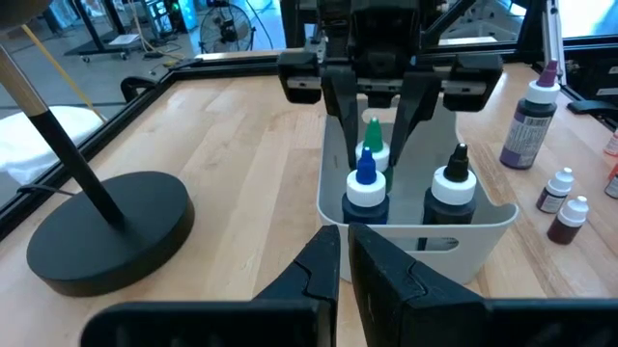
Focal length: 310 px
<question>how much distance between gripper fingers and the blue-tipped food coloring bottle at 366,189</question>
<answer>10.5 centimetres</answer>
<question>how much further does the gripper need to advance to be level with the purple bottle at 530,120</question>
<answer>23.0 centimetres</answer>
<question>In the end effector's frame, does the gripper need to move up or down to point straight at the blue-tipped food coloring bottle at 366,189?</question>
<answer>down</answer>
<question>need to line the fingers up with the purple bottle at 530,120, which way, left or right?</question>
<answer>right</answer>
